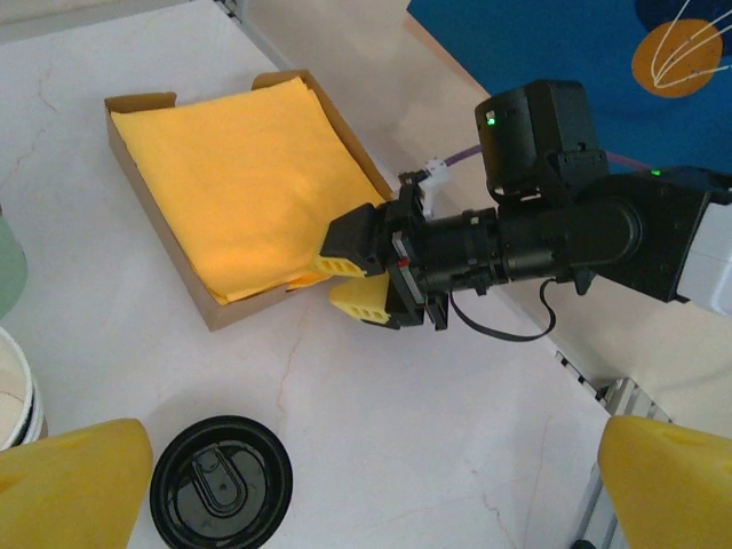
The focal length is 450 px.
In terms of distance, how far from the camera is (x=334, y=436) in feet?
1.251

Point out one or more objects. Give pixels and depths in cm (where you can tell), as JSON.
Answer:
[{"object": "cream lidless cup", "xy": [15, 396]}, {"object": "yellow napkins", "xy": [246, 172], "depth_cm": 41.4}]

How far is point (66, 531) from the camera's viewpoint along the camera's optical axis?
0.070 metres

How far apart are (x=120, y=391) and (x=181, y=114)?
0.792ft

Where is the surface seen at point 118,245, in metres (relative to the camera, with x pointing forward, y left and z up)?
(0.378, 0.210, 0.024)

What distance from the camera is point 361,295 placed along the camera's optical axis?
1.243 ft

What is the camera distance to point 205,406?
1.154 feet

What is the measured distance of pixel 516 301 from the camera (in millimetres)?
564

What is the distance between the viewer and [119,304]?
359 mm

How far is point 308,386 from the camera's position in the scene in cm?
39.2

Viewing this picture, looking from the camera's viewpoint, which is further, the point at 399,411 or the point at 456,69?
the point at 456,69

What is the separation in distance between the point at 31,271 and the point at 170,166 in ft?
0.437

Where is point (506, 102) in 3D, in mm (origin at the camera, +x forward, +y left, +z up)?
(283, -88, 108)

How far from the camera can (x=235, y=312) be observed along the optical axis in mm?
364

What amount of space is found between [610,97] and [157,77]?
1.475ft

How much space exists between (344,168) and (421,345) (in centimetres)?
19.7

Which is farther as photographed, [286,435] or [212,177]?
[212,177]

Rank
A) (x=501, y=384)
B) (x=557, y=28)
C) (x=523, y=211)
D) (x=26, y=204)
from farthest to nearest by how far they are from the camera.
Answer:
(x=501, y=384), (x=557, y=28), (x=26, y=204), (x=523, y=211)
